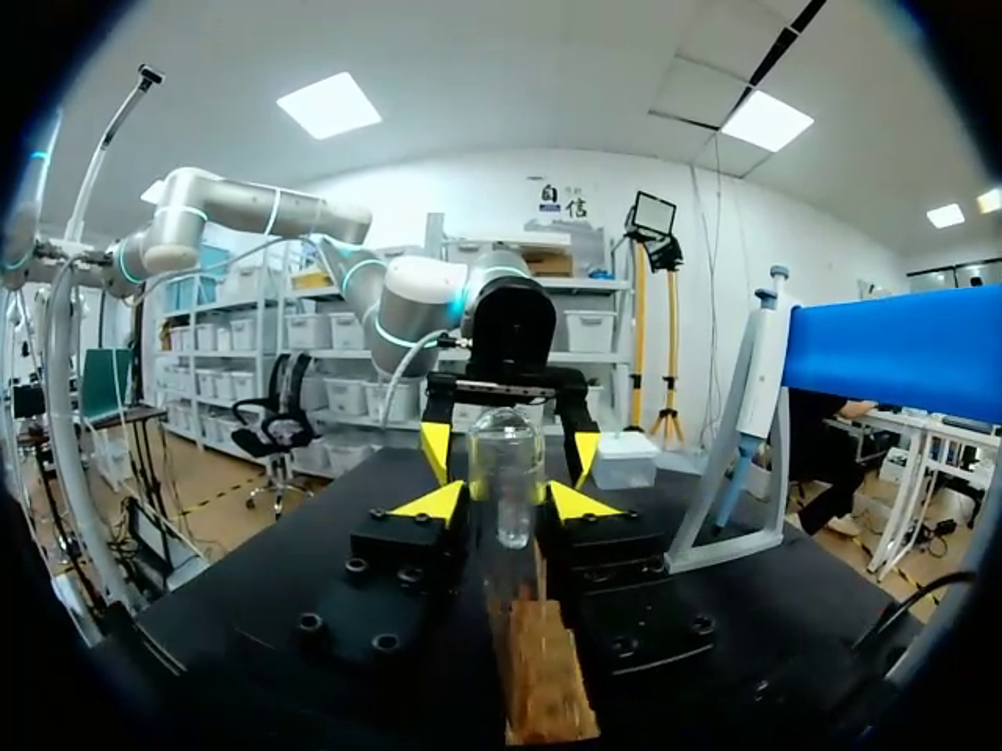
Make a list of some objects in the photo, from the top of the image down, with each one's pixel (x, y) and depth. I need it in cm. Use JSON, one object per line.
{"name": "cardboard box", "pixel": [540, 262], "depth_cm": 204.1}
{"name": "white storage bin", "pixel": [346, 330], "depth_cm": 190.3}
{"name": "white storage bin", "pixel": [310, 330], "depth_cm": 187.9}
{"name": "white storage bin", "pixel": [589, 332], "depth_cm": 179.9}
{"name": "white storage bin", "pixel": [243, 382], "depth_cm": 199.2}
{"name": "white storage bin", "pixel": [313, 395], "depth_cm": 195.5}
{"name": "white storage bin", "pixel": [345, 396], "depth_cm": 189.5}
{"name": "white storage bin", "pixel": [403, 409], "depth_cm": 187.3}
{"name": "black office chair", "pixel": [284, 427], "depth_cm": 160.0}
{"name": "white storage bin", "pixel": [312, 457], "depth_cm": 197.3}
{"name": "white storage bin", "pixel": [625, 460], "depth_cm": 48.9}
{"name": "white storage bin", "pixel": [342, 460], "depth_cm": 188.3}

